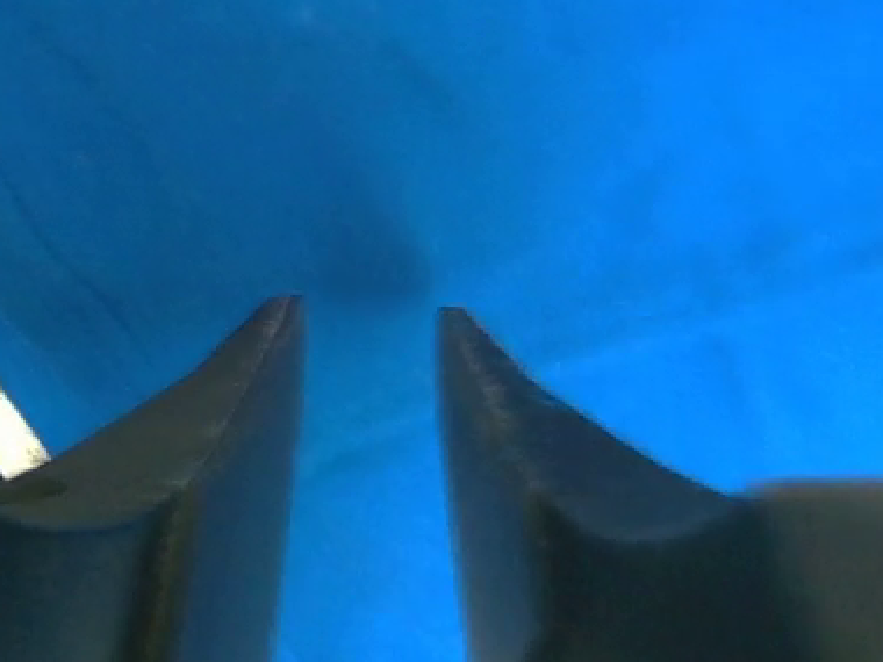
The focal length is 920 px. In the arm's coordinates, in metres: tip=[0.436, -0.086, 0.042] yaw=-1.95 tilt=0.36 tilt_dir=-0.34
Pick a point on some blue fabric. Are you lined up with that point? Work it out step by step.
Blue fabric: pixel (658, 8)
Where the gripper would land: (369, 247)
Offset right in the picture ≈ 0.046 m
Offset up in the picture ≈ 0.047 m
Picture right, in the arm's axes = (cos(yaw), sin(yaw)) = (cos(-1.95), sin(-1.95)) = (-0.370, -0.929)
Picture up, in the arm's axes = (-sin(yaw), cos(yaw)) = (0.929, -0.370)
Move = offset right × picture right + offset up × picture up = 0.046 × (-0.370, -0.929) + 0.047 × (0.929, -0.370) = (0.027, -0.060) m
New position = tip + move = (0.436, -0.086) + (0.027, -0.060) = (0.463, -0.146) m
Length of the move = √(0.027² + (-0.060)²) = 0.066 m
Lined up (within 0.02 m)? 0.066 ≥ 0.02, so no
